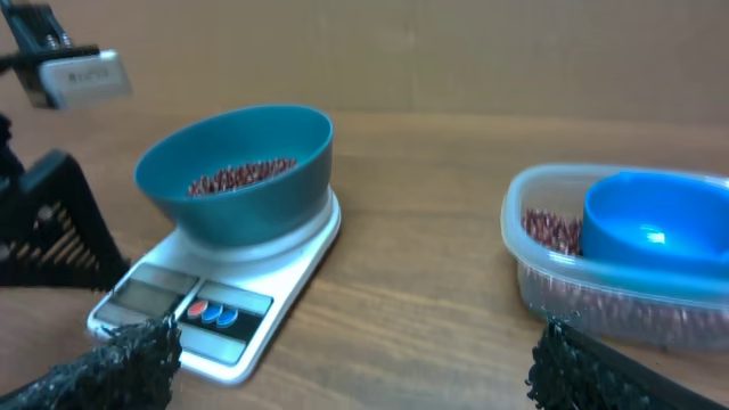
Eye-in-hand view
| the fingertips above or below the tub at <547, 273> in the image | Below. |
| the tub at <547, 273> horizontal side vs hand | Right. |
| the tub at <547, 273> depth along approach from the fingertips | 4 in. |
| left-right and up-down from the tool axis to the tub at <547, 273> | 4 in right, then 2 in down. |
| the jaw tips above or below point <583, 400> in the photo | Above. |
